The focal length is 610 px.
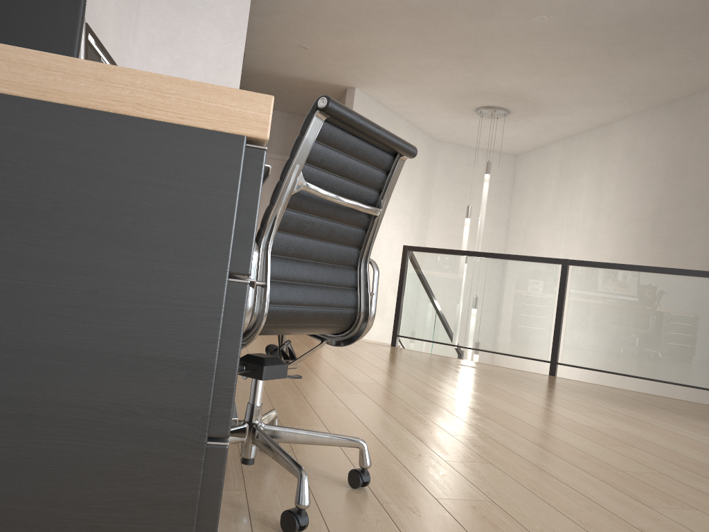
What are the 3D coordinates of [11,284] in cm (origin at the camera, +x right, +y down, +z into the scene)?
(-29, 2, 52)

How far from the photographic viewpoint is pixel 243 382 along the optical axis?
10.4 ft

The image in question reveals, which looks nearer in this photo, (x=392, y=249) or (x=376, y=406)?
(x=376, y=406)

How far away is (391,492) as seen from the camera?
69.2 inches

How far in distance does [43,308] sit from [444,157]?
8.45 meters

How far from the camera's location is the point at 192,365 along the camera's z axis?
1.82ft

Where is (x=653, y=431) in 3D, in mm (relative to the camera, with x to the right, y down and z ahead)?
(1566, 869, 3219)

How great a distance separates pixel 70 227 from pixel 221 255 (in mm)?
129

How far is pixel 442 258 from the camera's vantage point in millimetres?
5849

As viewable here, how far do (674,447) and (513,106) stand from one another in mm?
4619

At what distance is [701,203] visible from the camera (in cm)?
543

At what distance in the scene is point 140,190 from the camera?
544 millimetres

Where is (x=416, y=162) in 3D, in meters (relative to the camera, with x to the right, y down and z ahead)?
(0.82, -1.37, 8.16)

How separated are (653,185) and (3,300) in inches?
255

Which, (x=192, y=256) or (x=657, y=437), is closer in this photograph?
(x=192, y=256)

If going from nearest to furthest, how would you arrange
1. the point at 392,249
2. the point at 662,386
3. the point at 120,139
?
the point at 120,139, the point at 662,386, the point at 392,249

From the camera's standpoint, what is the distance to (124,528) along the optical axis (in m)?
0.54

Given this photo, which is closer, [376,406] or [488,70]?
[376,406]

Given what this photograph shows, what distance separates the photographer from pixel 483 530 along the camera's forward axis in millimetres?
1563

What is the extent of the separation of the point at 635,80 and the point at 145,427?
235 inches

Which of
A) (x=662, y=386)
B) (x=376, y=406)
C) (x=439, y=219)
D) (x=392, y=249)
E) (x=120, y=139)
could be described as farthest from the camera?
(x=439, y=219)

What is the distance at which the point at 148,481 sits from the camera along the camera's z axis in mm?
546

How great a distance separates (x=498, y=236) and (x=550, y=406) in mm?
5492
